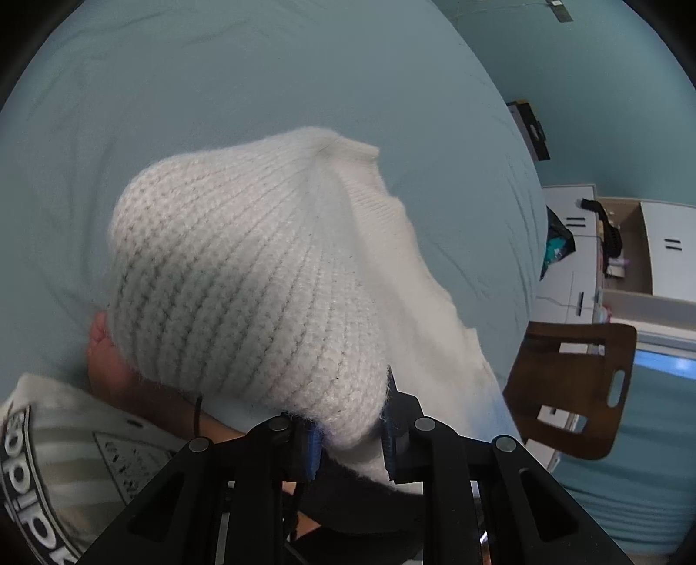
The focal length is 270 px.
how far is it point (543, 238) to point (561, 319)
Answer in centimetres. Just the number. 57.7
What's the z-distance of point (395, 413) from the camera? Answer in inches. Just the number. 3.3
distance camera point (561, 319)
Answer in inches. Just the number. 44.2
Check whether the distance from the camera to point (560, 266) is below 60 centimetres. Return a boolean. false
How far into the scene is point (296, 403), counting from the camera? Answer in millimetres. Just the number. 73
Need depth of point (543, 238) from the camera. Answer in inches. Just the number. 33.3
